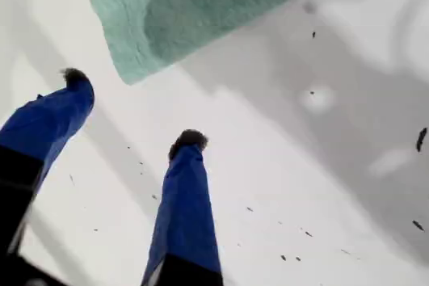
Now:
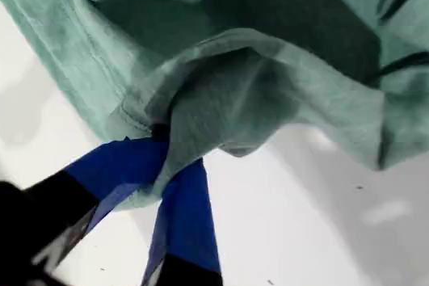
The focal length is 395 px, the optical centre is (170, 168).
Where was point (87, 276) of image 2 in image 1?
[84, 244]
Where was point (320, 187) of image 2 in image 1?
[277, 94]
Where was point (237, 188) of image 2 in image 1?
[201, 115]
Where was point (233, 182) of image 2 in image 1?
[196, 110]
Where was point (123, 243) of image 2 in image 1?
[109, 201]
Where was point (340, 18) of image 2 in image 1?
out of view
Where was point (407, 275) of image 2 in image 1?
[376, 169]
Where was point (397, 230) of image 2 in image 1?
[356, 122]
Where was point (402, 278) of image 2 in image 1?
[371, 173]
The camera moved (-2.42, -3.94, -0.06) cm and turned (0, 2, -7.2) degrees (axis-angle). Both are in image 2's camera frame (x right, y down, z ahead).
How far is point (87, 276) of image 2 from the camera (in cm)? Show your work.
In image 1: (84, 244)
Lens distortion: small
Without the rotation = (84, 244) rotated by (0, -2, 7.2) degrees = (61, 232)
Disparity in y = 232 − 276 = -44 px
Pixels from centre = 232 − 168 = 64 px
Depth = (focal length × move down − pixels from centre × move ahead) / disparity = (395 × (-3.94) − 64 × (-0.06)) / (-44) = (-1556.3 − (-3.84)) / (-44) = -1552.46 / (-44) = 35.3 cm
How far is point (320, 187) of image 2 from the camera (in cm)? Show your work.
In image 1: (277, 94)
Lens distortion: small
Without the rotation = (277, 94) rotated by (0, -2, 7.2) degrees = (271, 108)
Disparity in y = 108 − 187 = -79 px
Pixels from centre = 108 − 168 = -60 px
Depth = (focal length × move down − pixels from centre × move ahead) / disparity = (395 × (-3.94) − (-60) × (-0.06)) / (-79) = (-1556.3 − 3.6) / (-79) = -1559.9 / (-79) = 19.7 cm
